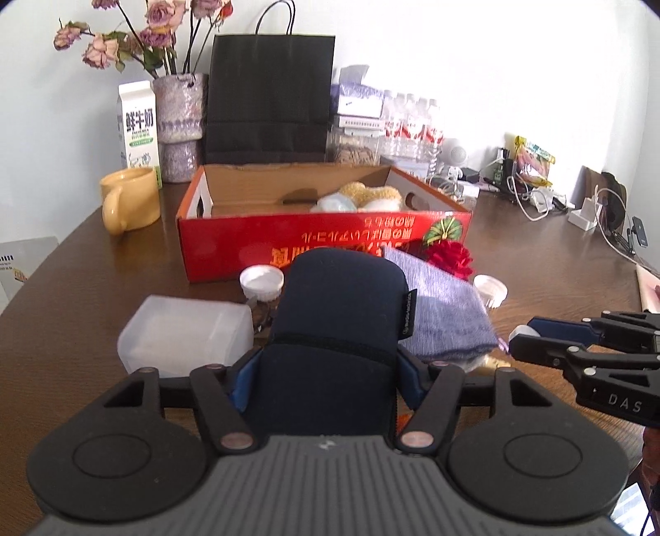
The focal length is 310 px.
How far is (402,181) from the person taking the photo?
483mm

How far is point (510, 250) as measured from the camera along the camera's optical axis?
0.438 m

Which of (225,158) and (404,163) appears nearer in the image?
(225,158)

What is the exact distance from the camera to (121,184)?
34.5 centimetres

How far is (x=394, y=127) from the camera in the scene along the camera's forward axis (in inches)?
26.61

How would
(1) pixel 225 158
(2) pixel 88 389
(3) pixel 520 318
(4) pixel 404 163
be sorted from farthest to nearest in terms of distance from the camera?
(4) pixel 404 163 > (1) pixel 225 158 > (3) pixel 520 318 > (2) pixel 88 389

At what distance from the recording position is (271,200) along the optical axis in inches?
19.40

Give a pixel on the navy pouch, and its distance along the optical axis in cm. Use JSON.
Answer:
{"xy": [338, 330], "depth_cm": 12.9}

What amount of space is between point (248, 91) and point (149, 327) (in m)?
0.540

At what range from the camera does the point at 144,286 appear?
0.916ft

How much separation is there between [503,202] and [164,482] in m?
0.858

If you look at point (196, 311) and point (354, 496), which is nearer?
point (354, 496)

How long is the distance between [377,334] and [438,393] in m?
0.051

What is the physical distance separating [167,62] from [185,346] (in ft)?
1.934

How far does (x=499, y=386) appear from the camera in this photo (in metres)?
0.079

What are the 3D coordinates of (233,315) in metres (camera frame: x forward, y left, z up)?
(0.200, 0.064, -0.027)

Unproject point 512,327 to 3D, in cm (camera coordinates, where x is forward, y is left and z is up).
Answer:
(27.2, -18.9, -5.4)

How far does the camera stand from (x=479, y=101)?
0.702 metres
